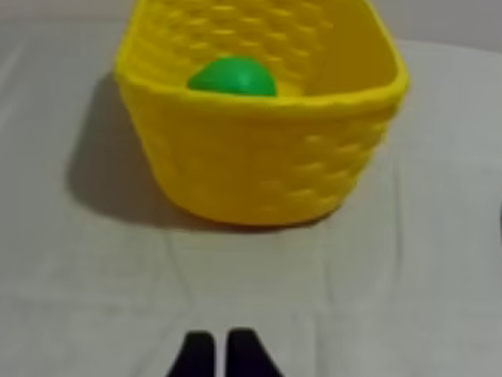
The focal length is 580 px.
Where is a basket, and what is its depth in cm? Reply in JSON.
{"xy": [257, 153], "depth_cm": 34.2}
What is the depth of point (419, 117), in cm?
53.3
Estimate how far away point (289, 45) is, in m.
0.524
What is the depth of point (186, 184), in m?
0.383
